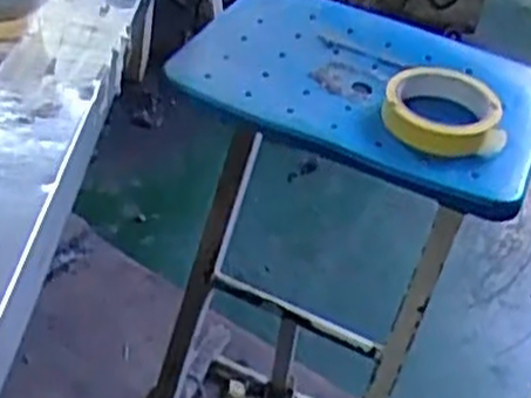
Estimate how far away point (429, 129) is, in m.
0.731
